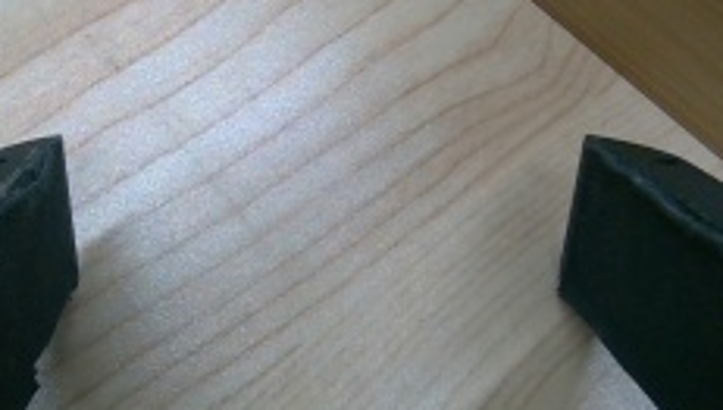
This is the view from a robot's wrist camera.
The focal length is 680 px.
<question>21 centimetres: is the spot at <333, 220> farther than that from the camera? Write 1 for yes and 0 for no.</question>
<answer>0</answer>
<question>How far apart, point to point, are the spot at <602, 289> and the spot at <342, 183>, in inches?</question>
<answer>1.6 inches</answer>
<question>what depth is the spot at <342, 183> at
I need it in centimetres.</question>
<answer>10.9 centimetres</answer>
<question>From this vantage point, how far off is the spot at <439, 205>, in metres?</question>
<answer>0.110 metres</answer>
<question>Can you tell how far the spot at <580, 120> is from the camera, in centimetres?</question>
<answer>12.0 centimetres</answer>
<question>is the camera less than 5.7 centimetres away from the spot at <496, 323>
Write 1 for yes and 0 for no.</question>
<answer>0</answer>
